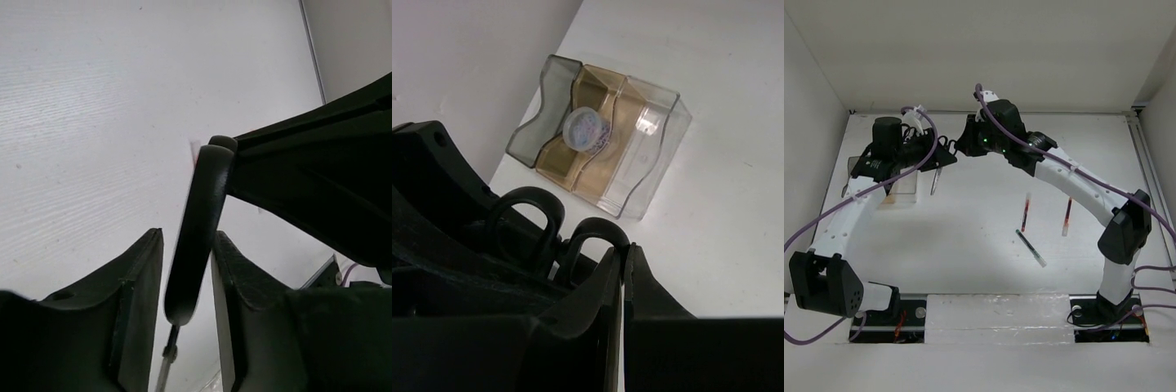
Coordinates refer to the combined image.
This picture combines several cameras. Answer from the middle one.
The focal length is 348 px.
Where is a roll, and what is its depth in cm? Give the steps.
Position in the image: (583, 130)
Edge pixels: (570, 147), (600, 116)
Span in pixels = √((600 − 570)² + (147 − 116)²) = 43 px
Actual span ≈ 5.7 cm
Distance = focal length × actual span / span in pixels = 348 × 5.7 / 43 = 46.1 cm
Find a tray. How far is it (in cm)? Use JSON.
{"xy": [651, 159], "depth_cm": 46.2}
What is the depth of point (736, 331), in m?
0.033
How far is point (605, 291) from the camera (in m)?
0.094
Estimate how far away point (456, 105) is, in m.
0.552
